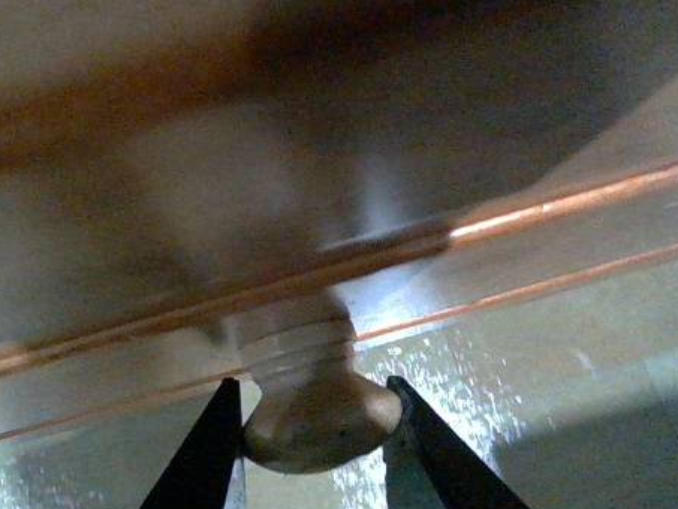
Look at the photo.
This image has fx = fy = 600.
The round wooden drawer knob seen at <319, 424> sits 18mm from the gripper's fingertips.
